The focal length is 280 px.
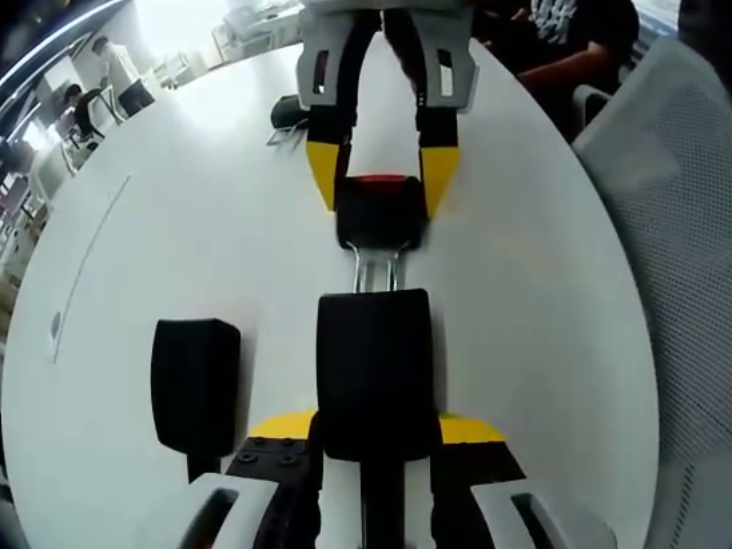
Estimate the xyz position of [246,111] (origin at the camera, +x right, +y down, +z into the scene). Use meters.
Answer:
(-0.175, -0.238, 0.337)

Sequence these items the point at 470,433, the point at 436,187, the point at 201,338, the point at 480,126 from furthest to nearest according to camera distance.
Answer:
the point at 480,126 > the point at 436,187 > the point at 201,338 > the point at 470,433

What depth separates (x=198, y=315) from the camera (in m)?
0.182

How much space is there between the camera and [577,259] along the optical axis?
16.5 cm

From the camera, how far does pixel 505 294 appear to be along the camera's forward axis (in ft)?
0.531

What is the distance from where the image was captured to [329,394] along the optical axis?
0.121 metres

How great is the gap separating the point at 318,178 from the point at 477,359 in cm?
14.4

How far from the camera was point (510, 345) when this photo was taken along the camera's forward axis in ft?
0.481

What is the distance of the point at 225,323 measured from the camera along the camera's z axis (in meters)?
0.154

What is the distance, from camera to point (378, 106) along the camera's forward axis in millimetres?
283

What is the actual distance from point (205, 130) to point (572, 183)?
0.471 meters

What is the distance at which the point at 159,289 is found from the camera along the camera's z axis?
0.201 metres

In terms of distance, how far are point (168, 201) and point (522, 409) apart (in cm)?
37.7

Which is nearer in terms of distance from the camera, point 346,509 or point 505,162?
point 346,509

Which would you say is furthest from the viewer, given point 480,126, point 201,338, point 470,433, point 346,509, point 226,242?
point 480,126

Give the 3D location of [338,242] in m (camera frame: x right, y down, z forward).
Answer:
(-0.018, -0.021, 0.180)

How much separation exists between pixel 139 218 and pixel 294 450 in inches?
13.29

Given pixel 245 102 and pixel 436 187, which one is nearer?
pixel 436 187

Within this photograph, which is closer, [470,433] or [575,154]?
[470,433]

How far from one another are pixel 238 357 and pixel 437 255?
0.143m

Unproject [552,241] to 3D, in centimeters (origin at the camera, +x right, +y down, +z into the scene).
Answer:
(13.7, -2.5, 17.5)

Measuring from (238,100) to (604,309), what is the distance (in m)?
0.540

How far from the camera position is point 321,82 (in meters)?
0.133
